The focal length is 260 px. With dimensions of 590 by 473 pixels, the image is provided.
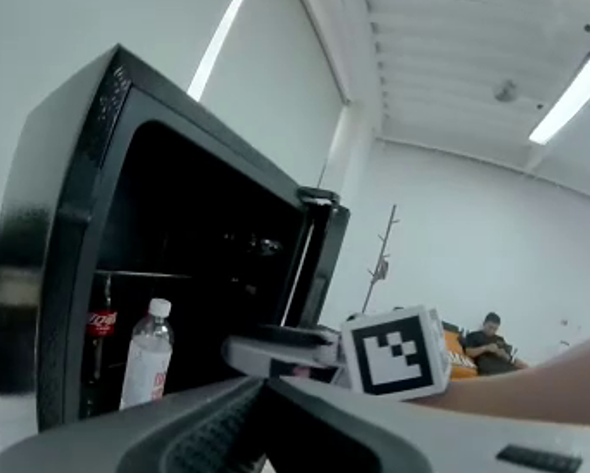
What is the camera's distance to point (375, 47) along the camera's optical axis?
2058 millimetres

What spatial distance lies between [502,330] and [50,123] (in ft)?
12.993

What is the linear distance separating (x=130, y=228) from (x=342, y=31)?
2.123 metres

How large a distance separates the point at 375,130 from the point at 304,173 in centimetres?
161.6

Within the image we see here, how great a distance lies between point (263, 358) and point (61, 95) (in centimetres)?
29.3

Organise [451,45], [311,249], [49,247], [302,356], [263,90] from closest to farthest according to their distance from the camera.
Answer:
[49,247] → [302,356] → [311,249] → [263,90] → [451,45]

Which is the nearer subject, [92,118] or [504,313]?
[92,118]

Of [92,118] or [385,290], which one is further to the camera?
[385,290]

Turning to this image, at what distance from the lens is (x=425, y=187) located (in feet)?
10.366

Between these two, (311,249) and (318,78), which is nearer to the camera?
(311,249)

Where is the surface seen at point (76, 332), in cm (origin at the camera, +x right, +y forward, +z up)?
(-15.1, 13.7, -6.6)

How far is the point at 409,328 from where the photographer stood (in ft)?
0.544

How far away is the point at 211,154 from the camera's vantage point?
21.6cm

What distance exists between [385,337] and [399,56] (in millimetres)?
2710

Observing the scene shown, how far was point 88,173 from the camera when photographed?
0.420ft

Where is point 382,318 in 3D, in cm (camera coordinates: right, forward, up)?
(6.2, 17.4, -5.7)

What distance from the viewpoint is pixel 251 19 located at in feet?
3.597

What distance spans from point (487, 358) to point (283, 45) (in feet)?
10.580

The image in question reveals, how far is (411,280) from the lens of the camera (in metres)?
3.083

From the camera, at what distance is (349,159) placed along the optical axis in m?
2.563

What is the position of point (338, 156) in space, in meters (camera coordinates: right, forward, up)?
(0.451, 2.591, 0.813)

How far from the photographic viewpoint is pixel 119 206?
1.402 ft

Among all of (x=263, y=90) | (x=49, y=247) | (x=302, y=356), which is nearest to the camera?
(x=49, y=247)
